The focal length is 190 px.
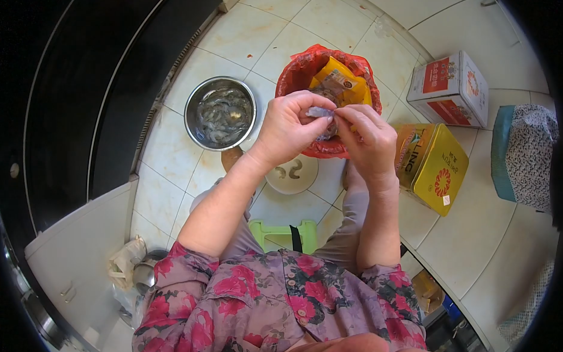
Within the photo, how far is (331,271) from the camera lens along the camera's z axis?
0.281m

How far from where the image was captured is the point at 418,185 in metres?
0.414

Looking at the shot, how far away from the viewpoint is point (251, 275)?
0.860 ft

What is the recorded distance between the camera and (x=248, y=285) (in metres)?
0.233

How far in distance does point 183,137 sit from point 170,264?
64.0 cm

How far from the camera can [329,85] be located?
0.525 metres

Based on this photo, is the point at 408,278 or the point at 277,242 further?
the point at 277,242

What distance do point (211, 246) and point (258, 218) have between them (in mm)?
549

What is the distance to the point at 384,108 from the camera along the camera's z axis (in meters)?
0.695

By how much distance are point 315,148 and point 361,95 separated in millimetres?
199

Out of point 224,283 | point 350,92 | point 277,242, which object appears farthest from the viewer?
point 277,242

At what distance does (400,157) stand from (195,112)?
2.505ft

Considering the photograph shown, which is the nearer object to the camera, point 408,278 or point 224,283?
point 224,283

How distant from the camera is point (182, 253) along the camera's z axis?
0.244m

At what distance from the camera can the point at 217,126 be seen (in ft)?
2.218

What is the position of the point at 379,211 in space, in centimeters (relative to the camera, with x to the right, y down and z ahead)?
(15.3, 5.4, 25.6)

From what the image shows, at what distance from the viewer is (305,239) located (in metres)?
0.703

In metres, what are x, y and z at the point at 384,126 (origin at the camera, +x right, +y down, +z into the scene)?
(0.130, -0.063, 0.201)

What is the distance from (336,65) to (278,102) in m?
0.286

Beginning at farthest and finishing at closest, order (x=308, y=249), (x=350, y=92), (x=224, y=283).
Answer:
1. (x=308, y=249)
2. (x=350, y=92)
3. (x=224, y=283)

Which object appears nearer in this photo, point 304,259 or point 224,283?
point 224,283

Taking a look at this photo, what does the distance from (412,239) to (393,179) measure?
537 mm

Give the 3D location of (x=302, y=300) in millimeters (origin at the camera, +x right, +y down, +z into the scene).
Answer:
(33, 187, 234)
